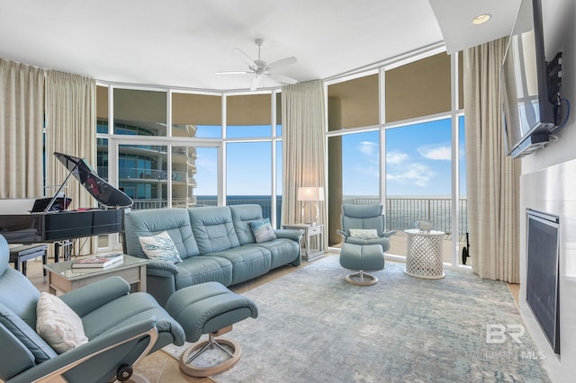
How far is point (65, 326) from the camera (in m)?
1.26
